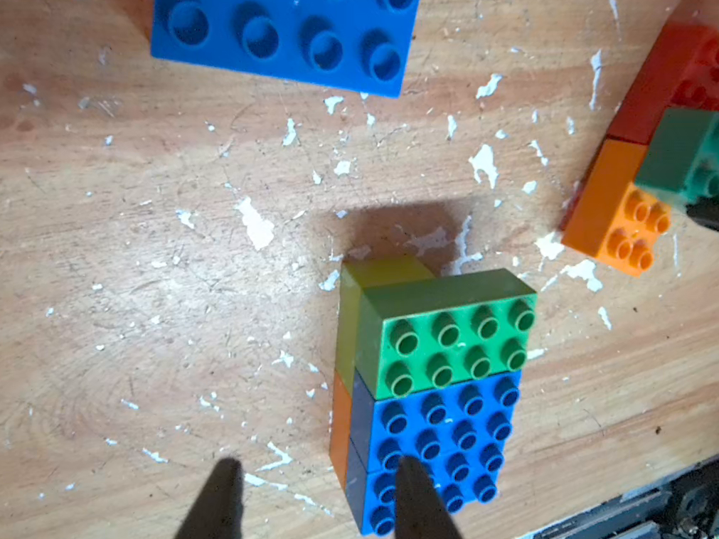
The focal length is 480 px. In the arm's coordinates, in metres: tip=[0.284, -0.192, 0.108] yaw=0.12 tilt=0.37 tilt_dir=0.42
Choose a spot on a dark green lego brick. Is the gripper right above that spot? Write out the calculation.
Dark green lego brick: pixel (440, 330)
Where the gripper would land: (229, 271)
Gap right in the image ≈ 0.062 m
Gap up in the image ≈ -0.011 m
Image right, in the arm's axes = (cos(yaw), sin(yaw)) = (cos(0.12), sin(0.12)) = (0.993, 0.120)
Image up, in the arm's axes = (-sin(yaw), cos(yaw)) = (-0.120, 0.993)
Move = gap right · image right + gap up · image up = 0.062 · (0.993, 0.120) + (-0.011) · (-0.120, 0.993) = (0.063, -0.003) m
New position = tip + move = (0.284, -0.192) + (0.063, -0.003) = (0.347, -0.195) m
Distance to move = √(0.063² + (-0.003)²) = 0.063 m
Lined up (within 0.02 m)? 0.063 ≥ 0.02, so no
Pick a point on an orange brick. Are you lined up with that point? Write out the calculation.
Orange brick: pixel (616, 227)
Where the gripper would land: (229, 271)
Gap right in the image ≈ 0.160 m
Gap up in the image ≈ 0.004 m
Image right, in the arm's axes = (cos(yaw), sin(yaw)) = (cos(0.12), sin(0.12)) = (0.993, 0.120)
Image up, in the arm's axes = (-sin(yaw), cos(yaw)) = (-0.120, 0.993)
Move = gap right · image right + gap up · image up = 0.160 · (0.993, 0.120) + 0.004 · (-0.120, 0.993) = (0.158, 0.023) m
New position = tip + move = (0.284, -0.192) + (0.158, 0.023) = (0.442, -0.169) m
Distance to move = √(0.158² + 0.023²) = 0.160 m
Lined up (within 0.02 m)? 0.160 ≥ 0.02, so no
